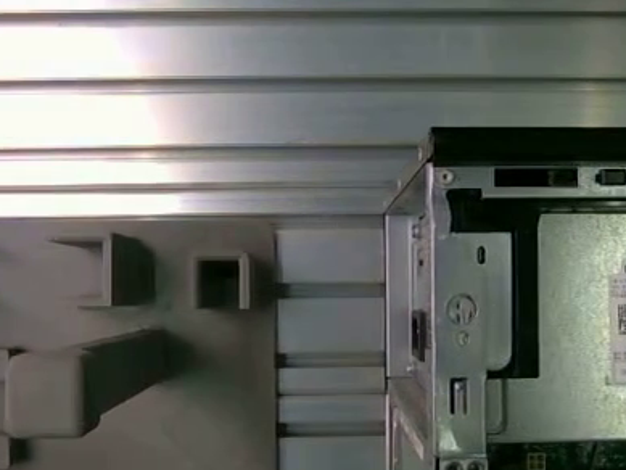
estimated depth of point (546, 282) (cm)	21
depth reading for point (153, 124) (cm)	38
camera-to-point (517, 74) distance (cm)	37
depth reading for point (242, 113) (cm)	38
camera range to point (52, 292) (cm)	36
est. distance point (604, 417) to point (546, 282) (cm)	5
